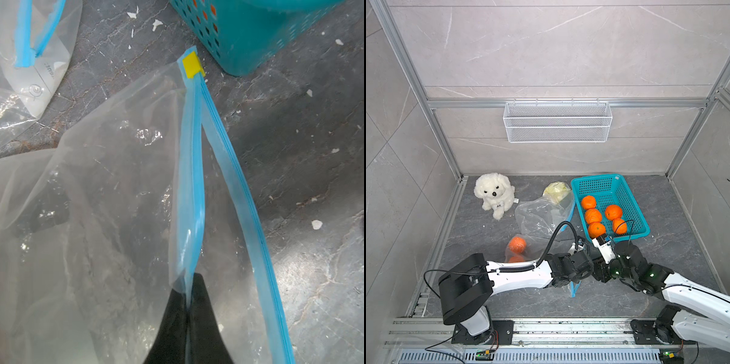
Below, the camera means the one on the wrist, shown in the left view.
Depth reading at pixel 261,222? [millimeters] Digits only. 151
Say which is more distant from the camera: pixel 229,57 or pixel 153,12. pixel 153,12
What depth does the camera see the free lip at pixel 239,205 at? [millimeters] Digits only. 154
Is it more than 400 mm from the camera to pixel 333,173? no
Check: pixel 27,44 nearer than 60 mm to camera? no
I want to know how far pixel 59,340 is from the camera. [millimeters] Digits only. 152
